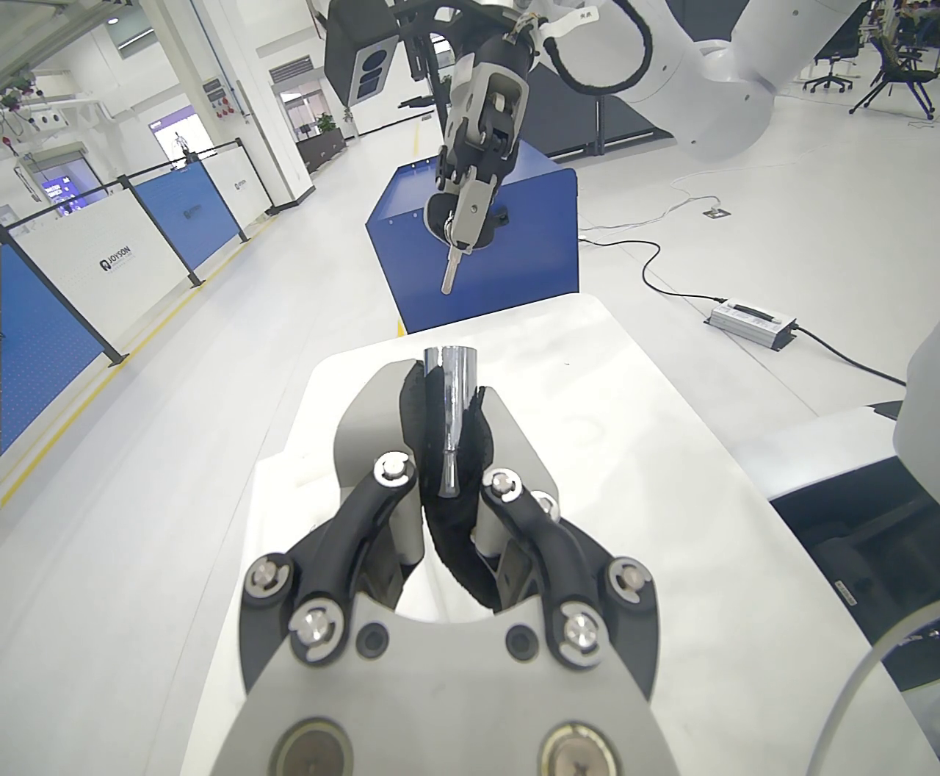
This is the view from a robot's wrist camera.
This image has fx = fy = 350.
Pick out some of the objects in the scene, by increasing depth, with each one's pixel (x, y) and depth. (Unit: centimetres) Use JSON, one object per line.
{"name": "blue partition panel", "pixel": [533, 257], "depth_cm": 72.0}
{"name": "silver power adapter", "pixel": [773, 330], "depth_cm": 121.5}
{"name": "white partition panel", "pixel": [107, 257], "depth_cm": 284.5}
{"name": "blue partition panel", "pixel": [185, 202], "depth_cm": 383.8}
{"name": "white partition panel", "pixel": [231, 171], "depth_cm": 475.8}

